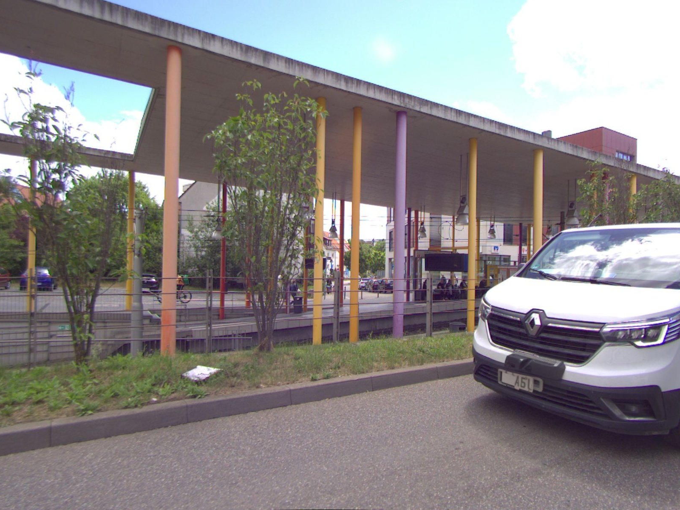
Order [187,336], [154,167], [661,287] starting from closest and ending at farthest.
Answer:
[661,287], [187,336], [154,167]

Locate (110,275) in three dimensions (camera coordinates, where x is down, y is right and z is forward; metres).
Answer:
(0.22, -2.53, 4.53)

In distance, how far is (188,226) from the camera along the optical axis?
1264 inches

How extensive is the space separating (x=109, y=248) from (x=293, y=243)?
2.14 m

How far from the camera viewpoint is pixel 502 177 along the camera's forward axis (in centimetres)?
1886

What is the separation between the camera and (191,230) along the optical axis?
3770 centimetres

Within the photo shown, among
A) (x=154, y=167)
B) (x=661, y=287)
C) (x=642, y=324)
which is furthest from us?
(x=154, y=167)

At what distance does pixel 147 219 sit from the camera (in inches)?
1421

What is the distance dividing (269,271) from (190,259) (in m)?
31.0

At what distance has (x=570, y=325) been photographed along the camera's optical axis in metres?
4.01

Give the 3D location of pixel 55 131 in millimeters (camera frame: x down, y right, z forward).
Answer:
(-1247, -2982, 4307)

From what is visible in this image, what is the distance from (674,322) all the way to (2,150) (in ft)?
72.9

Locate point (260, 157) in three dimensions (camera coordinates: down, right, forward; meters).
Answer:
(-1.11, -0.94, 4.91)

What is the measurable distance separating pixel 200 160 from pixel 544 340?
52.7 ft

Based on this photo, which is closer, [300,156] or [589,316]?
[589,316]

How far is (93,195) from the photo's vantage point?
4221mm

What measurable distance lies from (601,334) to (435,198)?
2158cm

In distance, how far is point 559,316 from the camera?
13.5ft

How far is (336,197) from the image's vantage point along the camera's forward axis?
2553 centimetres

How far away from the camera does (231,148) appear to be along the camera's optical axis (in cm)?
489

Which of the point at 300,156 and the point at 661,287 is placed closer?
the point at 661,287

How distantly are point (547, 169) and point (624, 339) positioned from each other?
603 inches

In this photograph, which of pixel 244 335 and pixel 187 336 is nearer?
pixel 187 336
